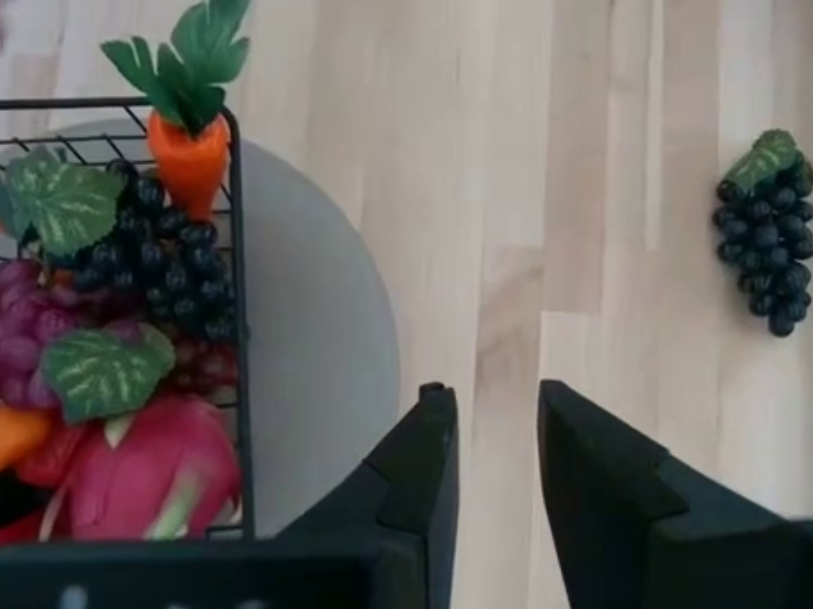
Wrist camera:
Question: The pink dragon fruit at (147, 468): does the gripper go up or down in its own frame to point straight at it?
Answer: down

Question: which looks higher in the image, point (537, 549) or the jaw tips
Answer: the jaw tips

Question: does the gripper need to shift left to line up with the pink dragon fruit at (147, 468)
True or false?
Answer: true

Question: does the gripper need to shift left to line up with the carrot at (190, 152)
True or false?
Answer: true

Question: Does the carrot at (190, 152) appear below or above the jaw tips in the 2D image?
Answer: above

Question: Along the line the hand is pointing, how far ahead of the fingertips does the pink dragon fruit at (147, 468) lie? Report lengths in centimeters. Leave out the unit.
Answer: 16.9

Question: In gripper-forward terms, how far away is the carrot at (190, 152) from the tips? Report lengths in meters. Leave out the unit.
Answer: 0.215

